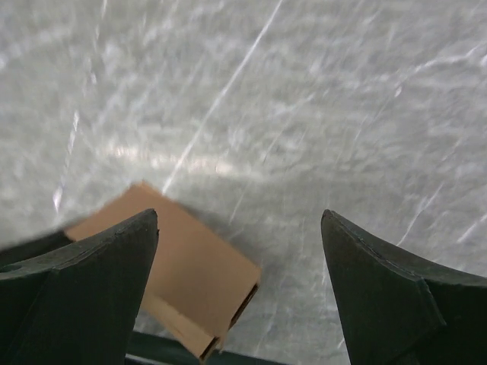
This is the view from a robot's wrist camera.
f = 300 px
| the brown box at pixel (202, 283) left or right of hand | Left |
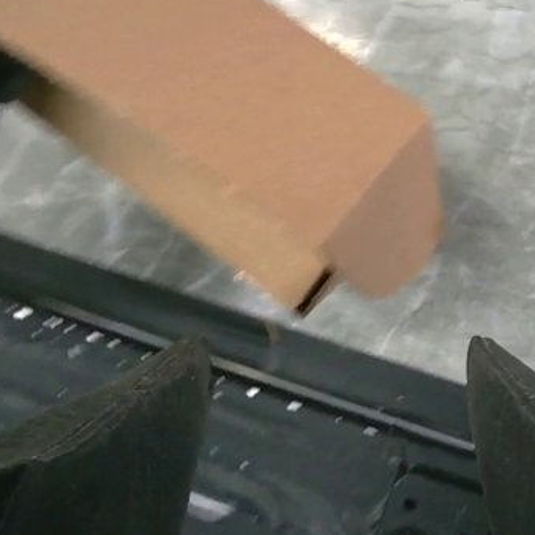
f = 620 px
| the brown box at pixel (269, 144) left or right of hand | Left |
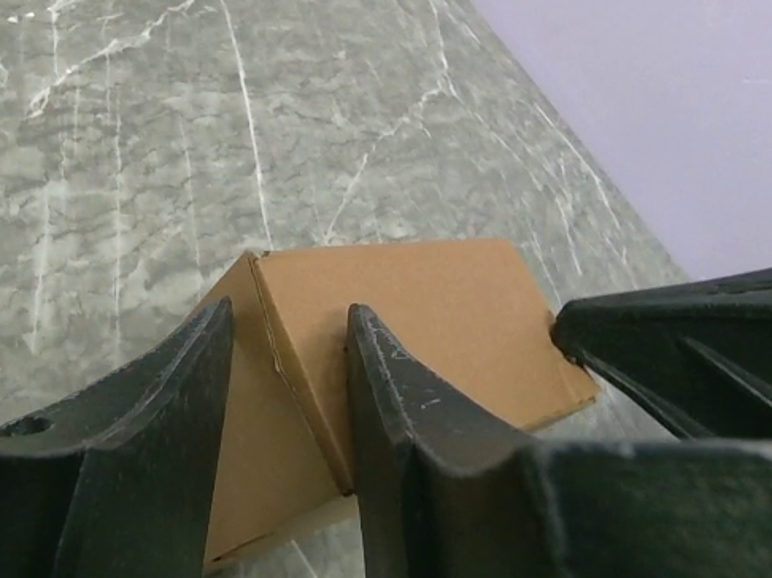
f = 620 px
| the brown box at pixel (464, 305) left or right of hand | Right |
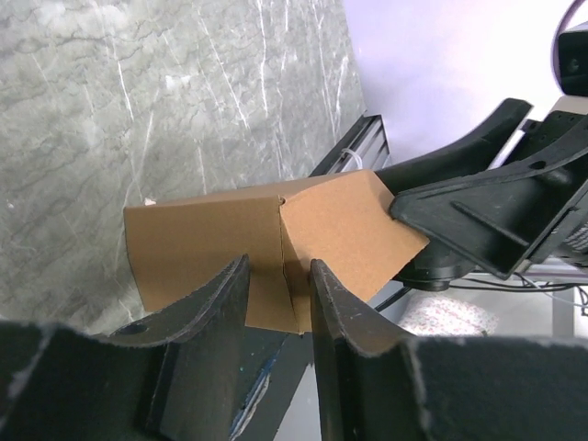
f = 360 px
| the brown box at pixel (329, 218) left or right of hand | Right |
